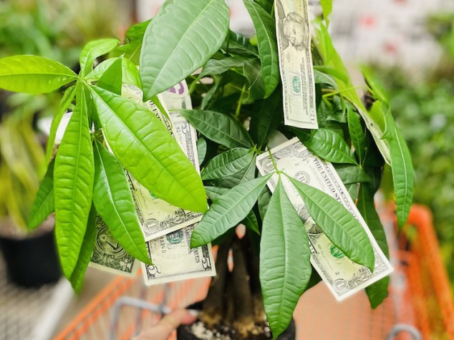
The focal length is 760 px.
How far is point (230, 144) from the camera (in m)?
0.69
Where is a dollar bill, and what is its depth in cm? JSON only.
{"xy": [294, 46], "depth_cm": 66.2}
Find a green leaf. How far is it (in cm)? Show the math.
Location: (74, 187)
Opposite edges: (68, 276), (81, 99)
Apparent size = sqrt((81 - 68)**2 + (276 - 99)**2) = 177 px
Actual size ~ 14.9 cm
Depth = focal length * actual size / apparent size = 760 * 14.9 / 177 = 64.0 cm
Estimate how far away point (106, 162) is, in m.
0.65
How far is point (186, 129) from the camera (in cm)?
67.9
